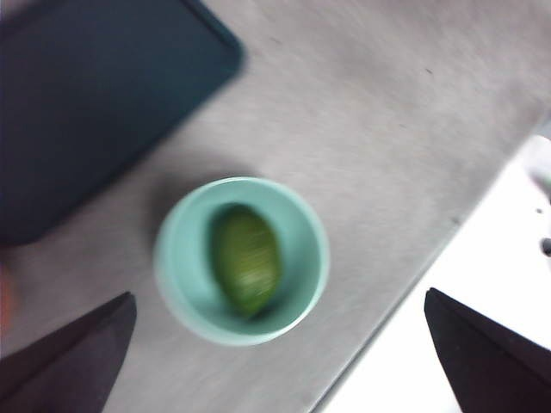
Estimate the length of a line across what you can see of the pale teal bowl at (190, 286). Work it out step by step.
Physical span ~ 12.2 cm
Opposite edges: (241, 177), (241, 344)
Span in the image = 344 - 177 = 167 px
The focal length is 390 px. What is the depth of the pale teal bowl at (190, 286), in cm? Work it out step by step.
Depth = focal length * physical span / span in the image = 390 * 12.2 / 167 = 28.5 cm
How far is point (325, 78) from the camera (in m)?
0.39
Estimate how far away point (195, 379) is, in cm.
31.1
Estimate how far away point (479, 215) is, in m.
0.39
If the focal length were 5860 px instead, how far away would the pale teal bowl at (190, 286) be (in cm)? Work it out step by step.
Depth = focal length * physical span / span in the image = 5860 * 12.2 / 167 = 428.1 cm
